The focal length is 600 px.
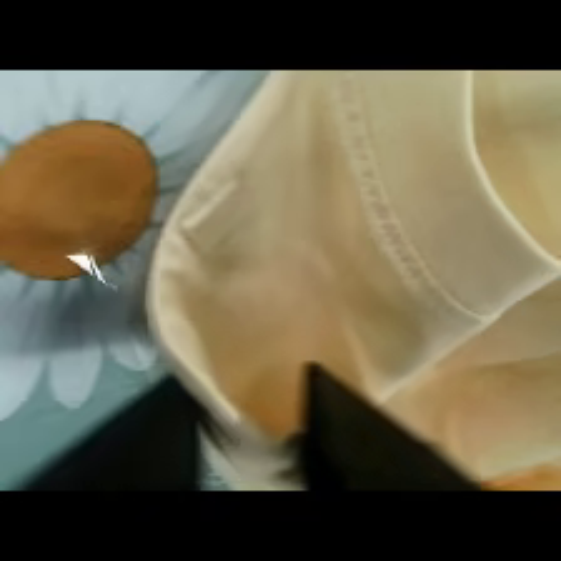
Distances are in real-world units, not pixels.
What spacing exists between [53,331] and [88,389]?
0.089ft

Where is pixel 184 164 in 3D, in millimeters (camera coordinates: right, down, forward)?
(-19, -31, 150)

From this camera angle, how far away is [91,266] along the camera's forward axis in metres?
0.150

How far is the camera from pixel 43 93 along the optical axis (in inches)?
4.70

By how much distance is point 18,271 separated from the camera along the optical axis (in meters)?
0.138

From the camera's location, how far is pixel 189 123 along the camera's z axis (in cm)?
14.4

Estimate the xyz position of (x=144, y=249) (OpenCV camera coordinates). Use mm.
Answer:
(-31, -11, 157)

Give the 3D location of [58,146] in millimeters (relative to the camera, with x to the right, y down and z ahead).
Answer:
(-43, -31, 128)

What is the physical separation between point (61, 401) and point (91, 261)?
0.047m

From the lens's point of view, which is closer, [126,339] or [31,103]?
[31,103]

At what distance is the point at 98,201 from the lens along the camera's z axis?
14.1 centimetres

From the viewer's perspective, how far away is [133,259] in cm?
15.7

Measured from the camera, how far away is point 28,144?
4.86 inches

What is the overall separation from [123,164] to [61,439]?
88 mm

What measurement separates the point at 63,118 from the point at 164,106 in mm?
23

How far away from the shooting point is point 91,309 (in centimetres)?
15.8

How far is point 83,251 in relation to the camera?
14.6 cm

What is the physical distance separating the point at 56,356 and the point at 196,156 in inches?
2.55

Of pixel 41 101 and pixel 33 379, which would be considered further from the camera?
pixel 33 379

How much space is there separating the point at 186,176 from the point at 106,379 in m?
0.066
